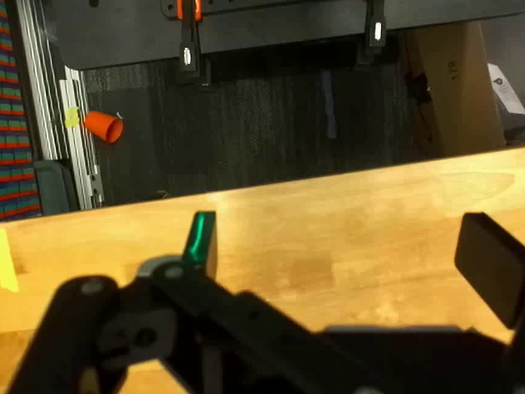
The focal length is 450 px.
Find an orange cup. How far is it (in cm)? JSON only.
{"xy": [104, 126], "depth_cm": 125.9}
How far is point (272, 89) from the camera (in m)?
1.32
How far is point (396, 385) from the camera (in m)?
0.07
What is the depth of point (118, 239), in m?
0.59
